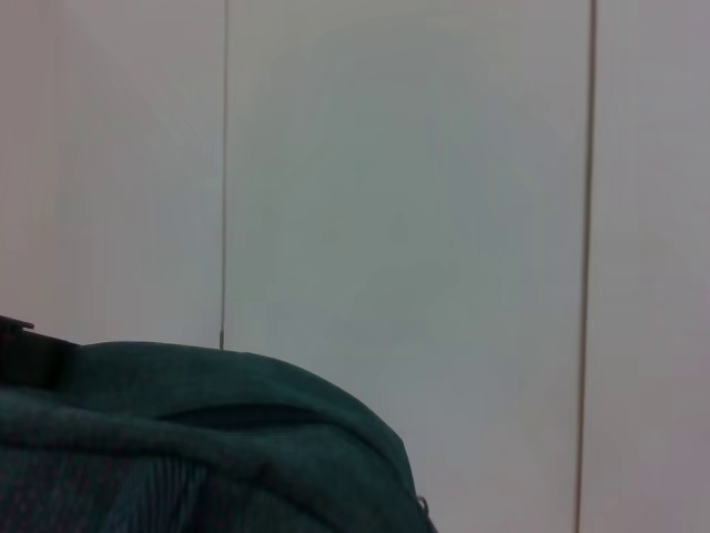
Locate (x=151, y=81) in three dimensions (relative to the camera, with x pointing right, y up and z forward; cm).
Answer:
(-20.8, 18.4, 66.8)

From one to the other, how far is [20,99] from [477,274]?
2.139 ft

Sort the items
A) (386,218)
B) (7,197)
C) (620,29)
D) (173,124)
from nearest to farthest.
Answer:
(620,29) < (386,218) < (173,124) < (7,197)

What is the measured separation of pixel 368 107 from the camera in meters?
0.507

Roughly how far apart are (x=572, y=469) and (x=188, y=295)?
1.278 ft

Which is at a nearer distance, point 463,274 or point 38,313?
point 463,274

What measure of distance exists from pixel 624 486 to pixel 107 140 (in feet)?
1.950

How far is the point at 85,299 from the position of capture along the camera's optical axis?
0.767 m

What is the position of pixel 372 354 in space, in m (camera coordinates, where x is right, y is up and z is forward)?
(0.007, -0.067, 0.516)

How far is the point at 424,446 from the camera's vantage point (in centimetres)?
49.0

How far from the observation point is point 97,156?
2.407 ft

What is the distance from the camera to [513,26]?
433 millimetres

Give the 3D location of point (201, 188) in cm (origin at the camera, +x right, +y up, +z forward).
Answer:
(-15.1, 7.5, 63.0)

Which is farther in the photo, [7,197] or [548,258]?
[7,197]

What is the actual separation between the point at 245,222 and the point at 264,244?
0.031 metres

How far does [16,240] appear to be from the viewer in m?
0.851

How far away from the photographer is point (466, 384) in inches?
18.36

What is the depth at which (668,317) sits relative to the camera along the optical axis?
1.240 ft

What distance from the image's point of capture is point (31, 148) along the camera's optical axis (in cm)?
81.6

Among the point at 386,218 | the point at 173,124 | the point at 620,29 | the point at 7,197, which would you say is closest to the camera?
the point at 620,29

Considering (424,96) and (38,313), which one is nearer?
(424,96)

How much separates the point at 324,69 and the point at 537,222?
0.217 meters

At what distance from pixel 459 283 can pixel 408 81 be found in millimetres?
150
